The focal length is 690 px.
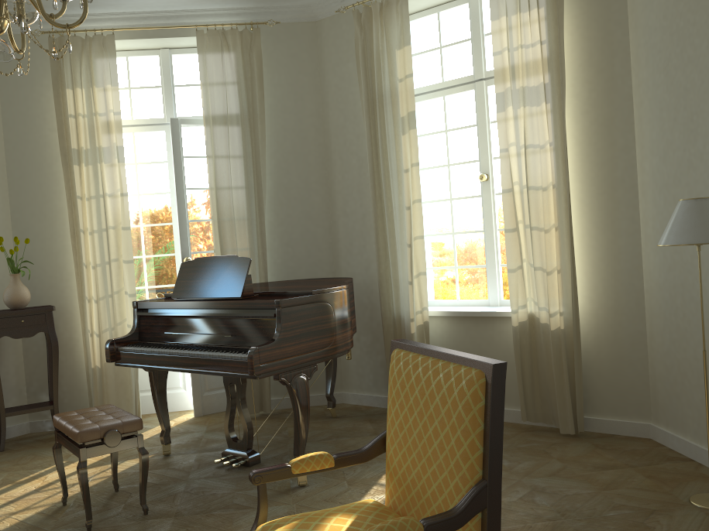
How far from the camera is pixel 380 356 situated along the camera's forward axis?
6.04 meters

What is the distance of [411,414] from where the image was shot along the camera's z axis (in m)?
2.25

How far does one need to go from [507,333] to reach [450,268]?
87cm

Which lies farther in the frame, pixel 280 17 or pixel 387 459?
pixel 280 17

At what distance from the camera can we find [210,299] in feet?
14.8

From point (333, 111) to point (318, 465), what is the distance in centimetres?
432

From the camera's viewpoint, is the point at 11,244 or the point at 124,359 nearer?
the point at 124,359

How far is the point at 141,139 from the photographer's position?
6376 millimetres

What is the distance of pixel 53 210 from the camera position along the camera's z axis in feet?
19.7

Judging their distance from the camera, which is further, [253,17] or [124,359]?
[253,17]

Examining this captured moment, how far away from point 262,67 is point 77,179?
6.11ft

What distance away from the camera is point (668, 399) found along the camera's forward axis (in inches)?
175

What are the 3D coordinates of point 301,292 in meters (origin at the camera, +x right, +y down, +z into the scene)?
(-0.33, 0.17, 4.27)

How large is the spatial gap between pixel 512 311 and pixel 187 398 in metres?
3.22

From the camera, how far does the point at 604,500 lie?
3.65 metres

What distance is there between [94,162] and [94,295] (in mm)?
1144

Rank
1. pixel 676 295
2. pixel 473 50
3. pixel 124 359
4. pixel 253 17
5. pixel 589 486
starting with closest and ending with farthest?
pixel 589 486 → pixel 676 295 → pixel 124 359 → pixel 473 50 → pixel 253 17

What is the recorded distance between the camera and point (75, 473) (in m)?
4.74

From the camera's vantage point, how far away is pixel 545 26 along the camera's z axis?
4738mm

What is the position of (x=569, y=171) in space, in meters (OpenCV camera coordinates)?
(1.52, -0.66, 4.89)

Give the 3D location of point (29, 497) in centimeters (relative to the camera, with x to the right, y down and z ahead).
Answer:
(-206, 147, 430)

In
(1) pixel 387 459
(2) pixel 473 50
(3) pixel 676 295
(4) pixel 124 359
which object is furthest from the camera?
(2) pixel 473 50

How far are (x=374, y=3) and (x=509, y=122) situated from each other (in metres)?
1.57
